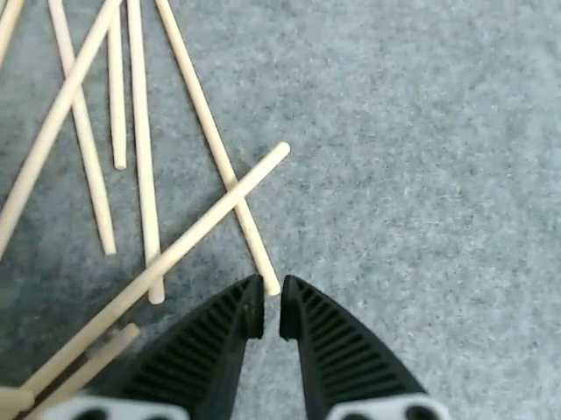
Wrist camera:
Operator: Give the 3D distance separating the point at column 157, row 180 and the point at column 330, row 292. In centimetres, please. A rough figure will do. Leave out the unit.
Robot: 8
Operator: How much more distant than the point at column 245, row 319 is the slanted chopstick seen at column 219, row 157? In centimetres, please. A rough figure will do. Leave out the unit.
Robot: 5
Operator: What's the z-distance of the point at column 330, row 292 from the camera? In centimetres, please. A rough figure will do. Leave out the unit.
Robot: 16
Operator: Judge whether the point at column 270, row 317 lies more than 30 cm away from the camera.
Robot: no
